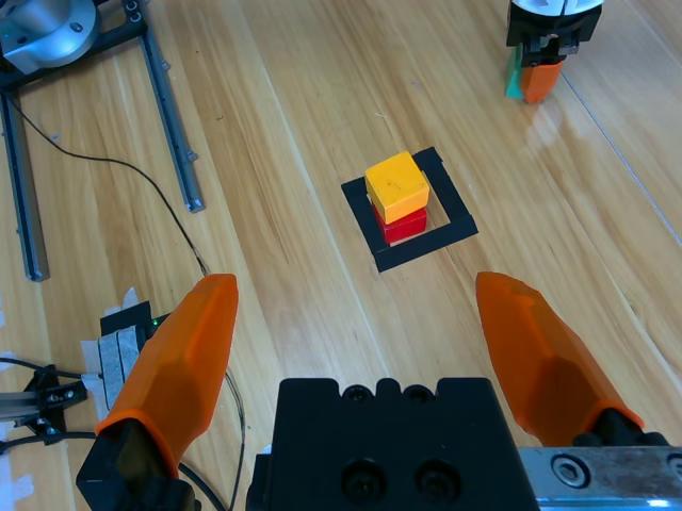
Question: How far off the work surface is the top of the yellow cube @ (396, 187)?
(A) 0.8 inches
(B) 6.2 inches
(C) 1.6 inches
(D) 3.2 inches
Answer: D

